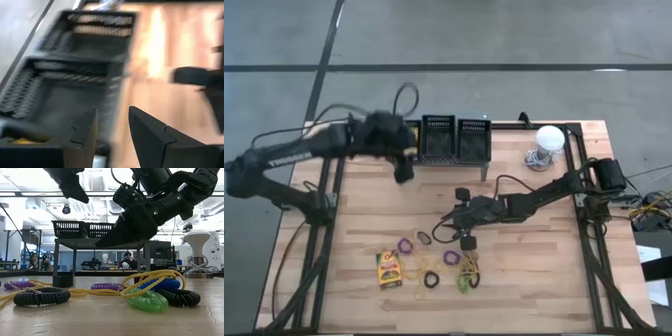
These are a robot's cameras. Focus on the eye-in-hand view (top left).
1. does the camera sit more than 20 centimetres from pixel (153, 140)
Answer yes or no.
No.
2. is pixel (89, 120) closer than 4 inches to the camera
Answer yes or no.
Yes.
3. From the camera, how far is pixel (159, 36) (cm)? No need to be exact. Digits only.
49
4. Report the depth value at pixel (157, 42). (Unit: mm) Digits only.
477
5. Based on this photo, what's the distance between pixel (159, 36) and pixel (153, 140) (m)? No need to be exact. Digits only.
0.47
